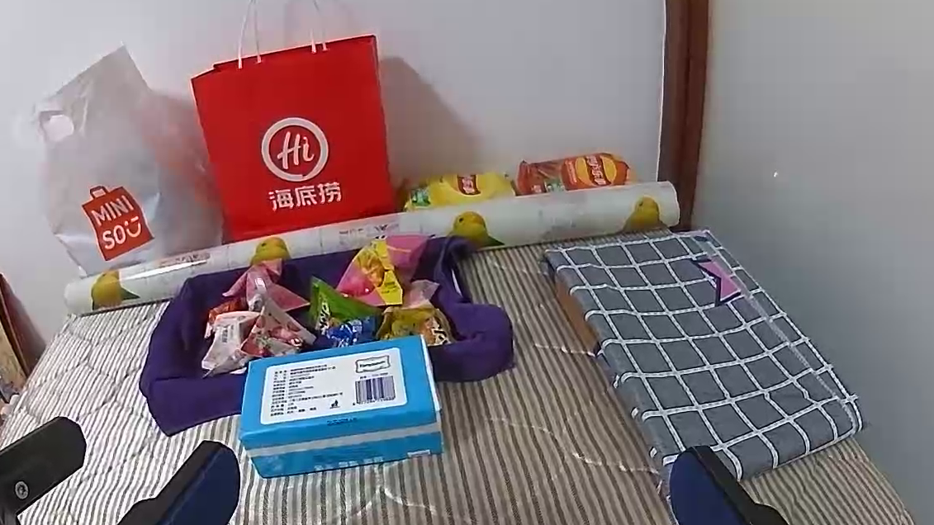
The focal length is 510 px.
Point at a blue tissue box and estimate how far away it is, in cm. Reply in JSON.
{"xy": [361, 404], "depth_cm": 36.9}
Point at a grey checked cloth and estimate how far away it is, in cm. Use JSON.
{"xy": [704, 359], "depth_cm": 43.3}
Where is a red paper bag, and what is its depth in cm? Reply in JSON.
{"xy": [291, 120], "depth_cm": 56.2}
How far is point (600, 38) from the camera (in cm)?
68.8
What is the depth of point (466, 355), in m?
0.452
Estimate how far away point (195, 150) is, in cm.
65.0
